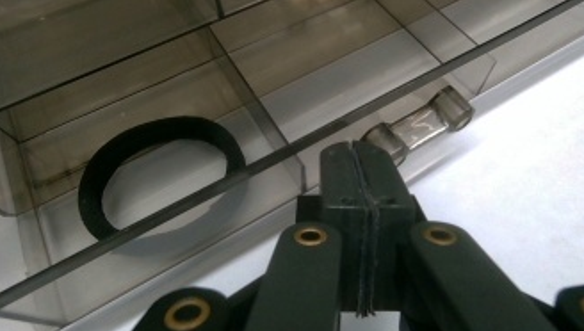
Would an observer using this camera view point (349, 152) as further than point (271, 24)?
No

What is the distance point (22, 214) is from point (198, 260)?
0.177 feet

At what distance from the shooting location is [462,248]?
0.207 ft

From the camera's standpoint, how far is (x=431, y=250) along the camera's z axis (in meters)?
0.06

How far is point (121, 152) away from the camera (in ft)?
0.42

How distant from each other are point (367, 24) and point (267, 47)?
42mm

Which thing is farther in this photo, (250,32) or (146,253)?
(250,32)

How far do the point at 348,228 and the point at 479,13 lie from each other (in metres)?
0.14

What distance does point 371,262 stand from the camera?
0.241 feet

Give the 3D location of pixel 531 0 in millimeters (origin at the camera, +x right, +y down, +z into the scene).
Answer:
(105, -72, 161)

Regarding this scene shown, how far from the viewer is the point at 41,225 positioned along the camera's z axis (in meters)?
0.12

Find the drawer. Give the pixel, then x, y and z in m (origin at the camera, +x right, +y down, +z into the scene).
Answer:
[307, 107], at (0.006, -0.021, 0.138)

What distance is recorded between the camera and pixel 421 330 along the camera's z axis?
0.217 feet

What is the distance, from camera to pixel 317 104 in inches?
5.47

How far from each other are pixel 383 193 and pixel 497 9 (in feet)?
0.43

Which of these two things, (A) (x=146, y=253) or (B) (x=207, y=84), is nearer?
(A) (x=146, y=253)

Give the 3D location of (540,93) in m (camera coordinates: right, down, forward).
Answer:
(0.093, -0.027, 0.139)

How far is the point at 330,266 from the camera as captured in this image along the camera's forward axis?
0.06 metres
